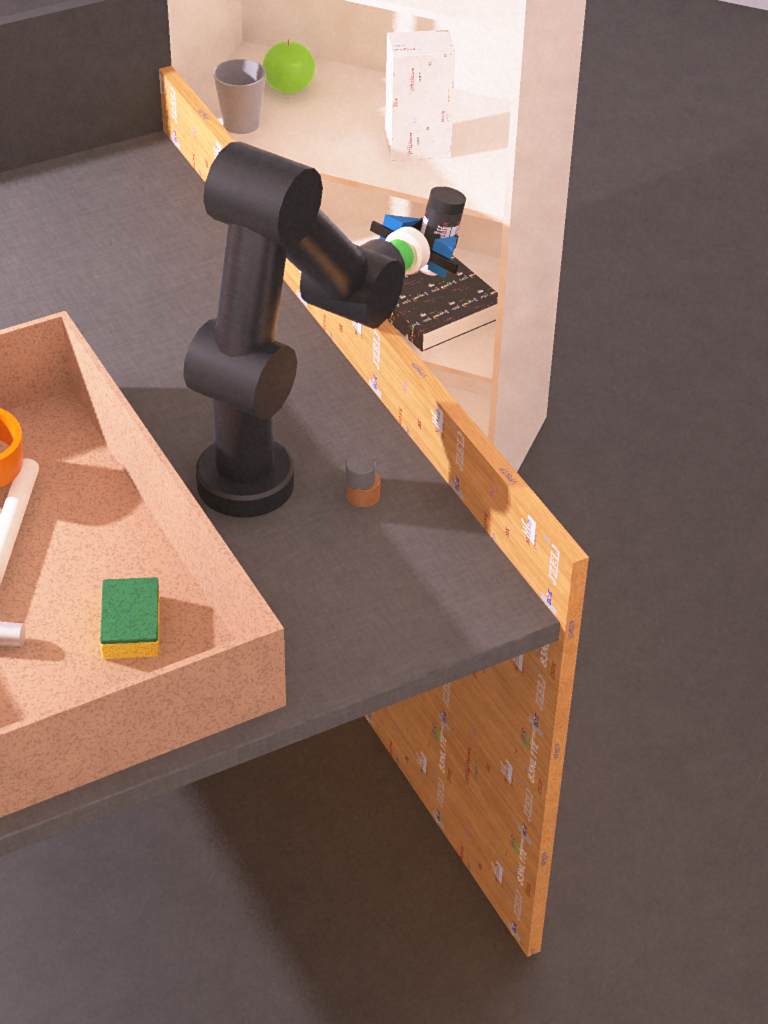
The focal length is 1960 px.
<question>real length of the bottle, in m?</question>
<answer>0.07 meters</answer>
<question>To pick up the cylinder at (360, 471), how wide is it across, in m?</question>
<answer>0.03 meters</answer>
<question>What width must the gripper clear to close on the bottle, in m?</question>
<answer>0.05 meters</answer>
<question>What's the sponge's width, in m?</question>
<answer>0.06 meters</answer>
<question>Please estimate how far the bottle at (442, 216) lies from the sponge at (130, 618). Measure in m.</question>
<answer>0.72 meters</answer>
